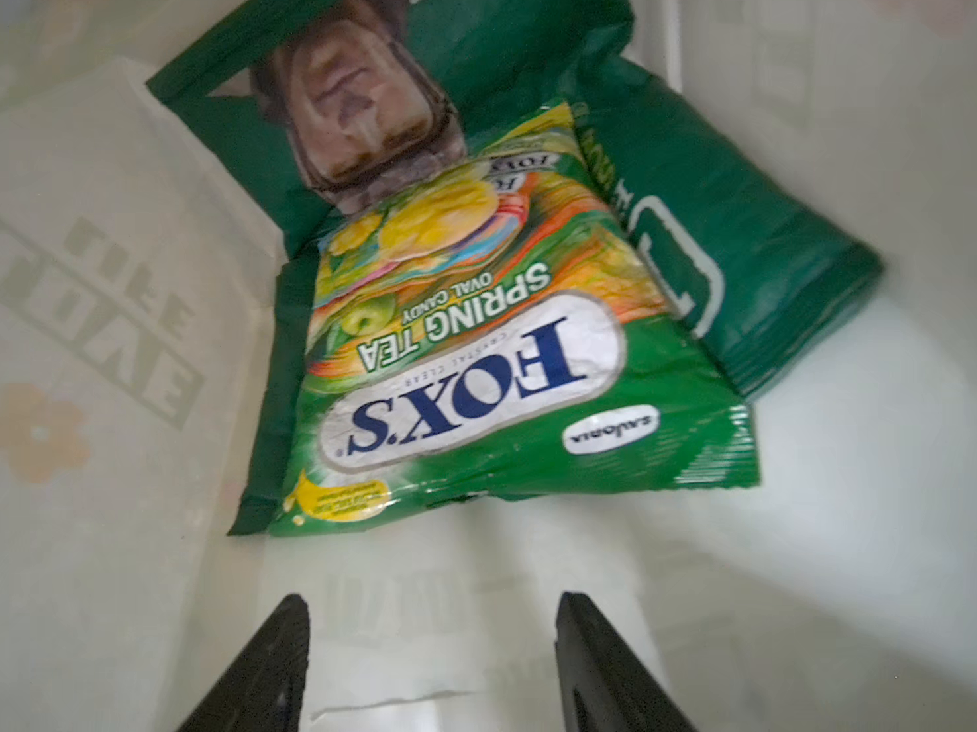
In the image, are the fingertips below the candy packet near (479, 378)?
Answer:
Yes.
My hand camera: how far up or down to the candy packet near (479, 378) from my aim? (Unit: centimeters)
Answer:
Up: 2.3 centimetres.
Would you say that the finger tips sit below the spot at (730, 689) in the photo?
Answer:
No.
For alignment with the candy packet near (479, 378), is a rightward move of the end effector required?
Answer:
Yes.
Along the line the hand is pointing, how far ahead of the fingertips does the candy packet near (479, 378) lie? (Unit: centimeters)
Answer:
Approximately 5.6 centimetres.
